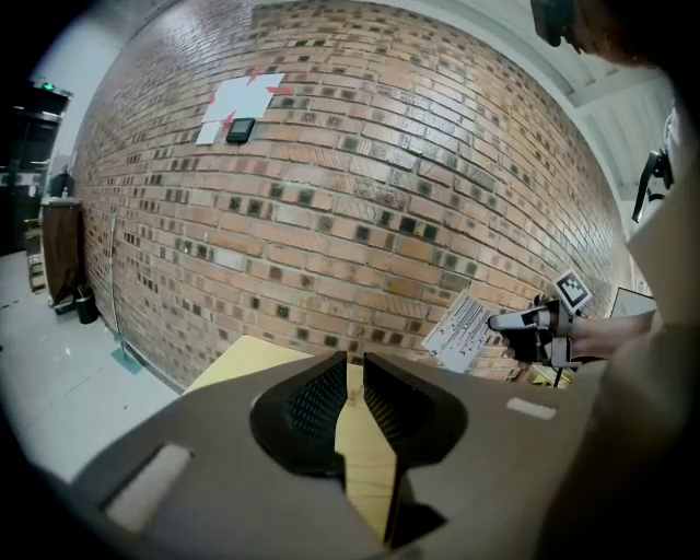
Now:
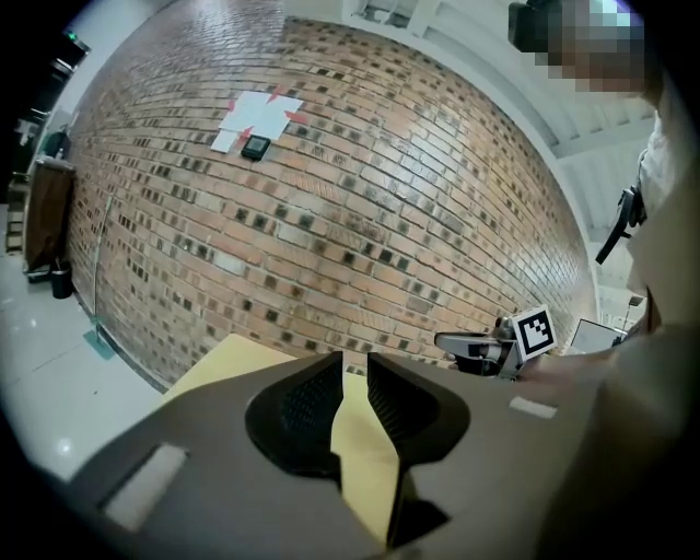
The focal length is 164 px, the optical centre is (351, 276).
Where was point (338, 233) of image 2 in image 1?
[346, 204]
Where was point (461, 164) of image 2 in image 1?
[477, 112]
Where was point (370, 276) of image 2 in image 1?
[391, 252]
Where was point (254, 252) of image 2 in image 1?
[253, 242]
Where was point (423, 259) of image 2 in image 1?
[454, 225]
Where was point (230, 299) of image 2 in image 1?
[236, 298]
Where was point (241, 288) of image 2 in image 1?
[245, 284]
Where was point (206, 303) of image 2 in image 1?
[214, 306]
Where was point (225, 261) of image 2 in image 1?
[226, 258]
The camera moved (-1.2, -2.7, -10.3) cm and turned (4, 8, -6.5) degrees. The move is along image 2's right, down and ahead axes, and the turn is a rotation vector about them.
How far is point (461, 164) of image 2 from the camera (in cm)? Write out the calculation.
Same point in image 1: (477, 112)
Lens distortion: too large to triangulate
Estimated depth ~ 56.4 cm
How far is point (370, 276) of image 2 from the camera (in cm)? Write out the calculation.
Same point in image 1: (391, 252)
Lens distortion: small
Corrected for the turn = (391, 252) rotated by (-4, -8, 6.5) degrees = (369, 267)
Parallax in y = 267 - 276 = -9 px, too small to triangulate
Estimated depth ~ 59.0 cm
